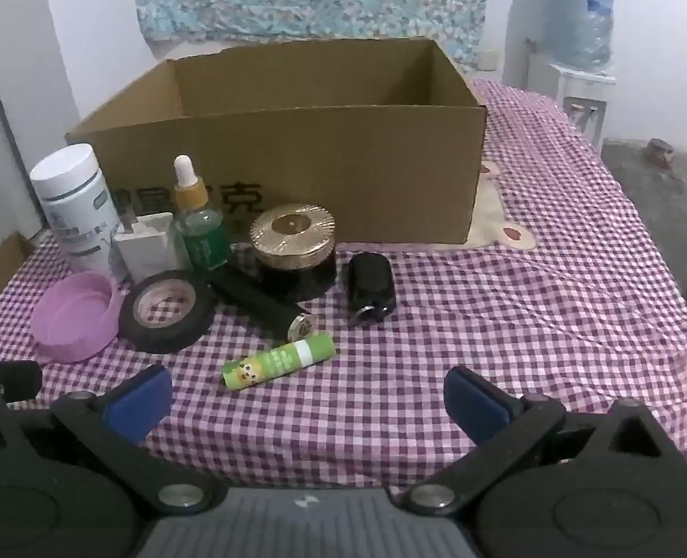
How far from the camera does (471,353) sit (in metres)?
0.277

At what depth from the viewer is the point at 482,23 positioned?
51.71 inches

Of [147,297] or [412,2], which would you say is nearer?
[147,297]

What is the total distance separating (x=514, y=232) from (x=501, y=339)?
0.127 m

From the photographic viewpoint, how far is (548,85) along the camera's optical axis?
1.290 meters

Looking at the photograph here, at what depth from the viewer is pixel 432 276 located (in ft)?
1.087

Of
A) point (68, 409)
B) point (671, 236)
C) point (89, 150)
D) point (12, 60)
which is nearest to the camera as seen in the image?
point (68, 409)

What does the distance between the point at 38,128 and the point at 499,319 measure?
1267mm

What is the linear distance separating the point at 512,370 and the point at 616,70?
68.85 inches

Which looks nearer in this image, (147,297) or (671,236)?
(147,297)

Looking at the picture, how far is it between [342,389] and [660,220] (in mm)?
1511

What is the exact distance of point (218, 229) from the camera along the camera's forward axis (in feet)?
0.969

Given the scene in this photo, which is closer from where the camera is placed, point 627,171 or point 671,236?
point 671,236

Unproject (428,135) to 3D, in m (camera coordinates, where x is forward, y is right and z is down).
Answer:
(0.284, 0.060, -0.099)

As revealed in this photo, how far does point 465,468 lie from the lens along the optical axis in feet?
0.213

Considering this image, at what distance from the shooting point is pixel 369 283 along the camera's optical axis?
297 millimetres

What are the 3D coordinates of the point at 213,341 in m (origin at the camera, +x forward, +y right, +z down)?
(0.290, -0.091, 0.044)

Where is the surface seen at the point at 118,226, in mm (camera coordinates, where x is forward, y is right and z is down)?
(314, -182, -44)

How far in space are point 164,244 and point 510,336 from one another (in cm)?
26.1

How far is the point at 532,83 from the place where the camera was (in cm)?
139.5

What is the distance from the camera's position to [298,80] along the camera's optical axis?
445mm

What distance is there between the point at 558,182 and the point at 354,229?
0.844 ft

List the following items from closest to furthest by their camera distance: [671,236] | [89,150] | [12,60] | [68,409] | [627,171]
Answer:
[68,409]
[89,150]
[12,60]
[671,236]
[627,171]
